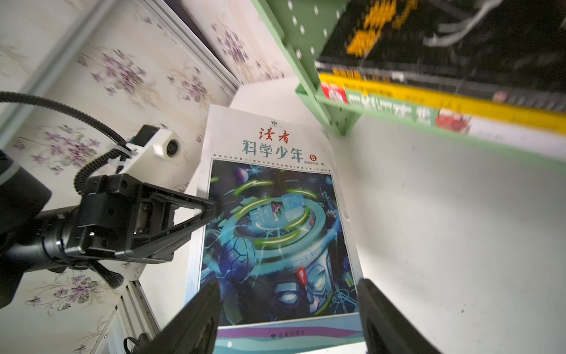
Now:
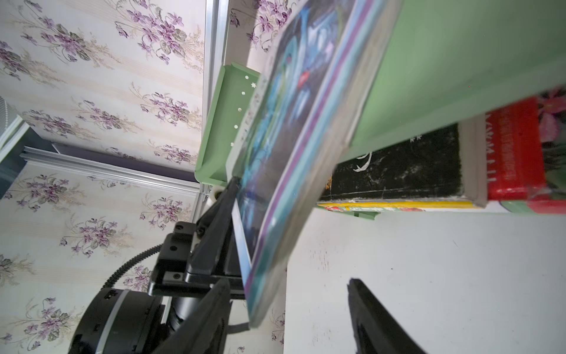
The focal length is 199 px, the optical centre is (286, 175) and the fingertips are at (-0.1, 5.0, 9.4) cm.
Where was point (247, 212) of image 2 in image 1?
out of view
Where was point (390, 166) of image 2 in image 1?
[499, 49]
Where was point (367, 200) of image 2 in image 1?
[426, 81]
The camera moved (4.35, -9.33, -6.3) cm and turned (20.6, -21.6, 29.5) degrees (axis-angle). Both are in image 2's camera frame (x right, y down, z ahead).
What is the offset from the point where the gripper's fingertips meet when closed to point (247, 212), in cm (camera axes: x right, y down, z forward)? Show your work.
Match in image 1: out of view, so can't triangulate
Estimated depth ≈ 14.6 cm
Right of the camera ≈ -2.9 cm
Down from the camera ≈ 2.5 cm
From the fingertips = (right, down, depth) − fingertips = (-2.9, 2.5, 14.6) − (-0.1, 5.0, 9.4) = (-2.8, -2.5, 5.2) cm
If I closed now, would that point be between the fingertips? no
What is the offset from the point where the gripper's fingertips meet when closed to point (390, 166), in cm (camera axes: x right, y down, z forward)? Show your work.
Match in image 1: (499, 49)
Lens distortion: small
Without the rotation = (499, 49) rotated by (-20.6, 21.6, -29.5) degrees = (525, -21)
Shift in y = -21 − 166 = -187 px
Pixels from centre = -21 − 175 = -196 px
Depth = (focal length × move down − pixels from centre × move ahead) / shift = (199 × (-9.33) − (-196) × (-6.3)) / (-187) = (-1856.67 − 1234.8) / (-187) = -3091.47 / (-187) = 16.5 cm
Right of the camera = (x − centre x) × depth / focal length = (390 − 286) × 16.5 / 199 = 8.6 cm
Down from the camera = (y − centre y) × depth / focal length = (166 − 175) × 16.5 / 199 = -0.7 cm
From the fingertips = (right, down, depth) − fingertips = (8.6, -0.7, 16.5) − (-0.1, 5.0, 9.4) = (8.7, -5.7, 7.1) cm
If I closed now, would that point be between the fingertips? no
